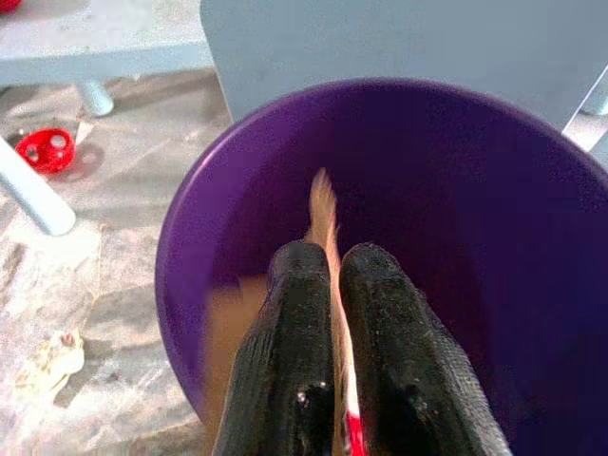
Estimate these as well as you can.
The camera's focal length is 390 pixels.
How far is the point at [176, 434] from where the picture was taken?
28.0 inches.

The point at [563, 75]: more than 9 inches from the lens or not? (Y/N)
Y.

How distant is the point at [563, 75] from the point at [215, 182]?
13.2 inches.

